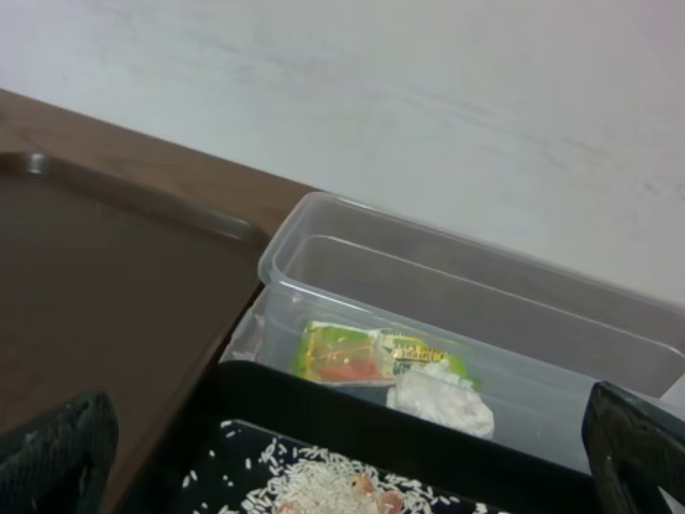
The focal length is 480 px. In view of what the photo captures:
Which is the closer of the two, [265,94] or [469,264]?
[469,264]

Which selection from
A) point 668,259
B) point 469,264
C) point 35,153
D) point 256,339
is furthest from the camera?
point 668,259

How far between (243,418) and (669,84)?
544 millimetres

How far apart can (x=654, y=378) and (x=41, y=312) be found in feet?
1.42

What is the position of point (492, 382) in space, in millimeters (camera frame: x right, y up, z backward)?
(85, -72, -271)

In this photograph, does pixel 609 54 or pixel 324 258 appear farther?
pixel 609 54

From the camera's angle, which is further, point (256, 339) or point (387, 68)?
point (387, 68)

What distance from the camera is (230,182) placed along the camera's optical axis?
1.878ft

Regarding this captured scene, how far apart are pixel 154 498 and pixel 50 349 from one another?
0.419 feet

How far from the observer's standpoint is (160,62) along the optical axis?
1.915 ft

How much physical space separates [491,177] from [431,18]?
0.20 meters

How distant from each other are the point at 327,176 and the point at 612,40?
350 millimetres

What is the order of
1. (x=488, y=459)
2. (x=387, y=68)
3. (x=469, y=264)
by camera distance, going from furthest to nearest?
1. (x=387, y=68)
2. (x=469, y=264)
3. (x=488, y=459)

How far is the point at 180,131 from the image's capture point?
621mm

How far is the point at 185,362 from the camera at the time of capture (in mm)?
314

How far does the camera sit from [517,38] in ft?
1.67

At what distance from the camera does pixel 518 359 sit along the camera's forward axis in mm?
258

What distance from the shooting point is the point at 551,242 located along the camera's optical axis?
0.61 metres

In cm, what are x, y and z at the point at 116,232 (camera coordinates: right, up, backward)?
(-20.1, 2.2, -41.9)

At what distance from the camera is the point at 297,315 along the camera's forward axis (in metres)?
0.28

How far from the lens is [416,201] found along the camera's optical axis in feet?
2.01

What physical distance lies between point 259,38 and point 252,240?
25.7 centimetres

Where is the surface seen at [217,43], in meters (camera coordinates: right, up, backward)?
(-0.149, 0.255, -0.562)
